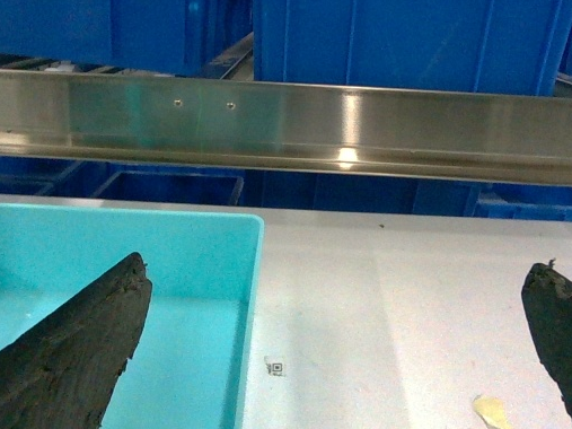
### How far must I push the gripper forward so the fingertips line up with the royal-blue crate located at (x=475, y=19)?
That'd be 38.3 cm.

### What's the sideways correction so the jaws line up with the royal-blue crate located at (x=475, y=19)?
16.1 cm right to line up with the royal-blue crate located at (x=475, y=19).

